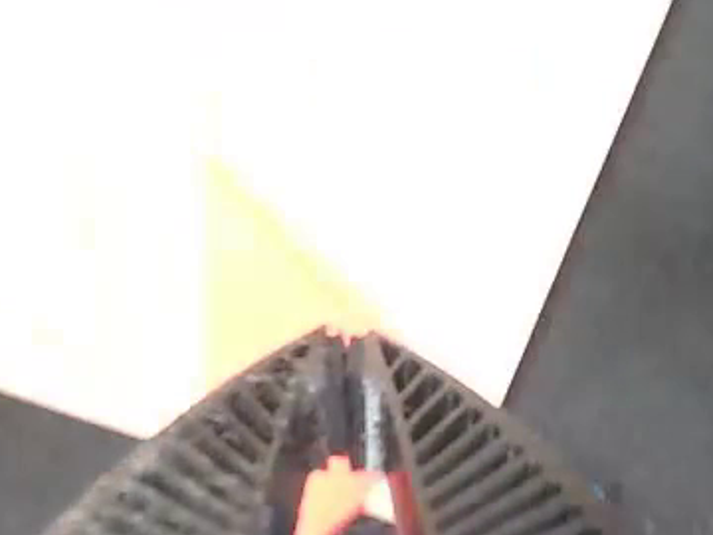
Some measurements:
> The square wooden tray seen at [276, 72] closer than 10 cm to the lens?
no
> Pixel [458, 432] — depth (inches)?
4.3 in
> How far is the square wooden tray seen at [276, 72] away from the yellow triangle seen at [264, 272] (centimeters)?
4.1 cm
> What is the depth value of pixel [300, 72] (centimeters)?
17.3 cm
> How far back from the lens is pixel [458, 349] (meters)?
0.188 m
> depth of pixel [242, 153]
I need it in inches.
7.0 in
